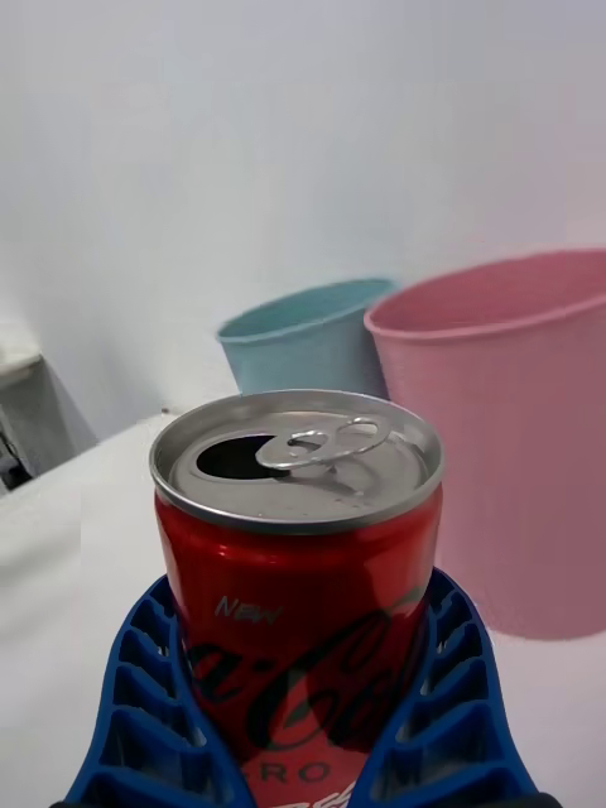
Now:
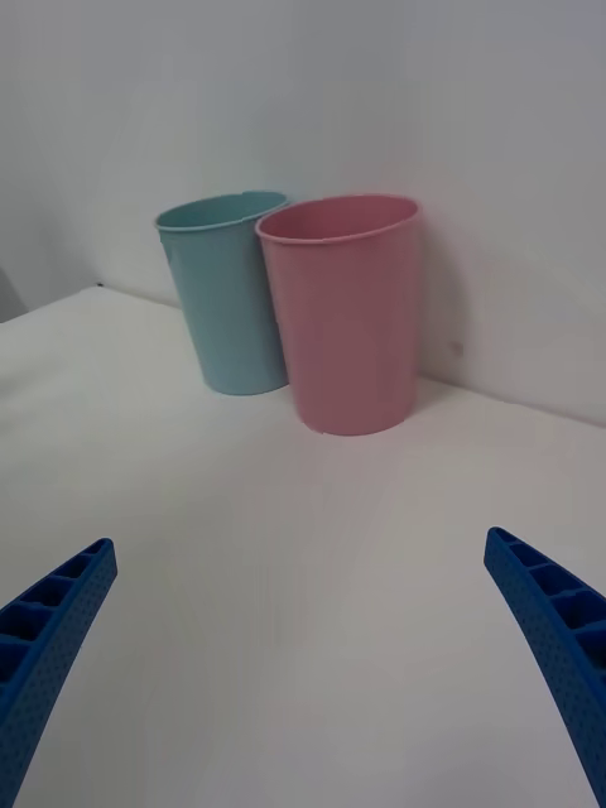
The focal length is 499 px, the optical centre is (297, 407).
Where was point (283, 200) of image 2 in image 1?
[386, 284]
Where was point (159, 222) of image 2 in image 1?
[223, 334]
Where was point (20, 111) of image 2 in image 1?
[79, 240]
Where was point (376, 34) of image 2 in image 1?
[522, 24]
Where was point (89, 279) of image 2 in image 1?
[152, 404]
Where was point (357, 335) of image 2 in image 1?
[563, 480]
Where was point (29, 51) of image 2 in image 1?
[85, 178]
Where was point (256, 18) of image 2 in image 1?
[333, 63]
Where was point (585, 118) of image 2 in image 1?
out of view
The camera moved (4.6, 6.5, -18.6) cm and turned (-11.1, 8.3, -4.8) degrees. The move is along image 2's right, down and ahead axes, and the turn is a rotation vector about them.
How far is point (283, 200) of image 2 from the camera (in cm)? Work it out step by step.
Match in image 1: (386, 284)
Lens distortion: small
With the camera's turn undone = (386, 284) rotated by (11.1, -8.3, 4.8) degrees = (331, 184)
Shift in x = 331 - 283 = 48 px
Pixels from centre = 331 - 297 = 34 px
Depth = (focal length * move right - pixels from centre * move ahead) / shift = (499 * 4.6 - 34 * (-18.6)) / 48 = (2295.4 - (-632.4)) / 48 = 2927.8 / 48 = 61.0 cm
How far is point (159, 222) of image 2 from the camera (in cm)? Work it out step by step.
Match in image 1: (223, 334)
Lens distortion: small
With the camera's turn undone = (223, 334) rotated by (11.1, -8.3, 4.8) degrees = (152, 217)
Shift in x = 152 - 159 = -7 px, too small to triangulate
Estimated depth ≈ 59.4 cm
